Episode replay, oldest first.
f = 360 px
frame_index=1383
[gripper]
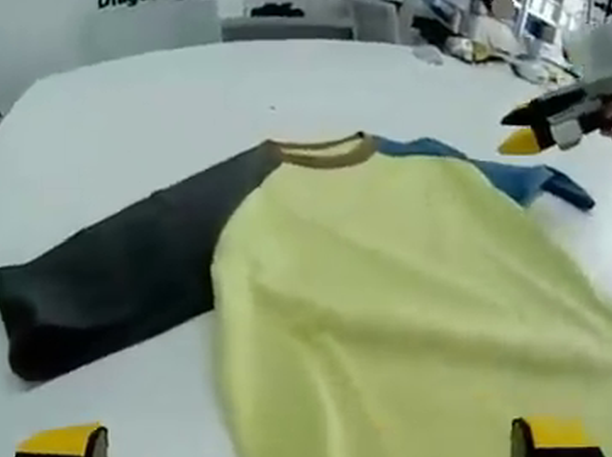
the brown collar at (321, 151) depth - 393 mm
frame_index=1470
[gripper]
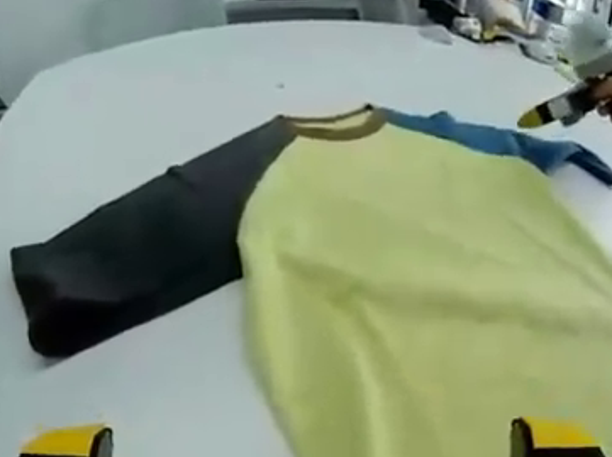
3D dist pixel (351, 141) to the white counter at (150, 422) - 308 mm
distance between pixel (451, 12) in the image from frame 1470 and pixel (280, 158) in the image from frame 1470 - 2928 mm
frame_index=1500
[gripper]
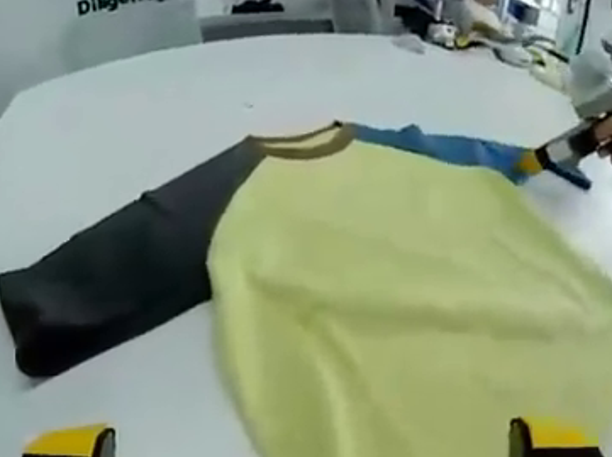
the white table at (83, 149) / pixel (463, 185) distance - 472 mm
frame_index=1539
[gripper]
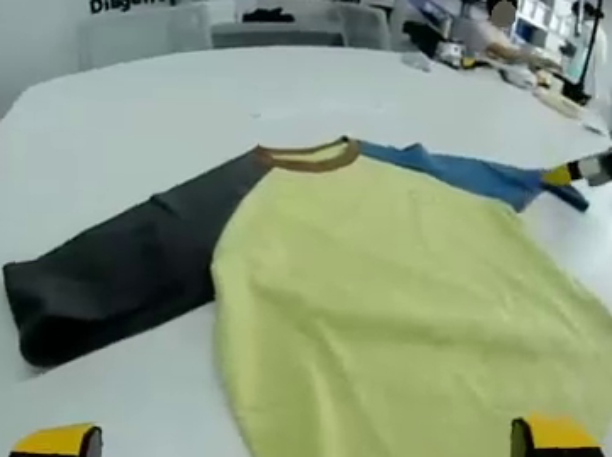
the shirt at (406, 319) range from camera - 247 mm
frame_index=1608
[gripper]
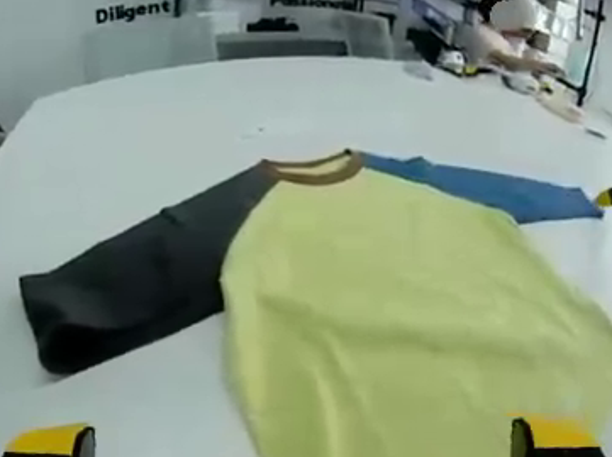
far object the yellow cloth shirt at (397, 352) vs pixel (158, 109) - Pixel (158, 109)
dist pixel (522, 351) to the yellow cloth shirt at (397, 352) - 114 mm
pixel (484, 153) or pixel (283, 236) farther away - Pixel (484, 153)
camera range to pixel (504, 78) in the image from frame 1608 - 1285 mm
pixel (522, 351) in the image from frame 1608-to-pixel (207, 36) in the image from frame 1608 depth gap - 822 mm
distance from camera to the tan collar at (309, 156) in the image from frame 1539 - 421 mm
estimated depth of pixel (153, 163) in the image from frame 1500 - 372 mm
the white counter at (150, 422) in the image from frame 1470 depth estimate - 152 mm
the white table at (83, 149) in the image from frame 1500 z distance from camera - 406 mm
